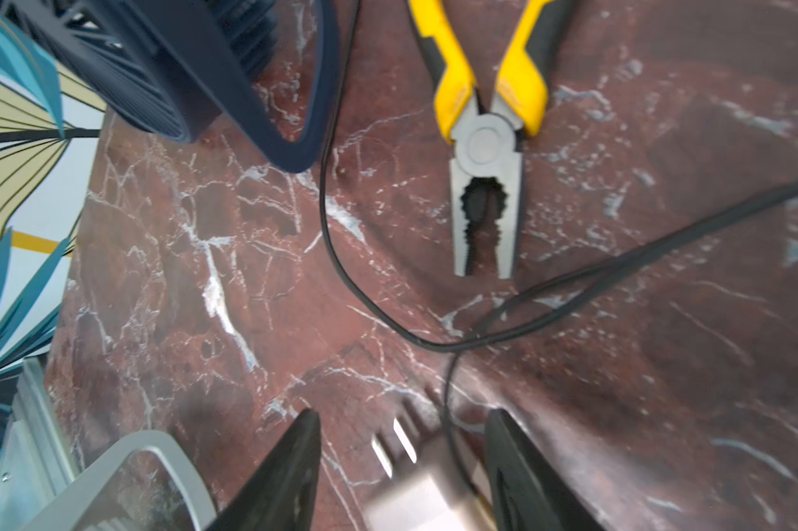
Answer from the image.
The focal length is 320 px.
Q1. Quick one: fingertip distance to the dark navy desk fan located at (176, 39)? Measure in cm. Digits only.
A1. 13.5

Q2. Sideways, where's the pale pink plug located at (421, 485) compared to the fingertips? Measure in cm. Digits only. Positive means right.
A2. 0.8

Q3. wrist camera: gripper needs up or down to point at the pale pink plug located at (421, 485)?
A3. down

Q4. Depth reading at the pale pink plug located at (421, 485)? Measure in cm. Digits only.
A4. 13.7

